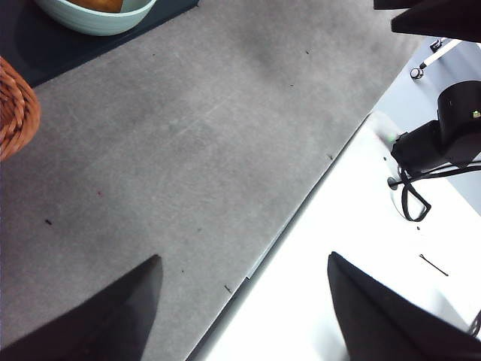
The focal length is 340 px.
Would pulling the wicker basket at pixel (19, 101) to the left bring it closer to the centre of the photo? no
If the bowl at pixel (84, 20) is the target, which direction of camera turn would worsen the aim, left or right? right
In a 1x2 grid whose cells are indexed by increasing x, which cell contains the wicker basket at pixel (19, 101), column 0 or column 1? column 0
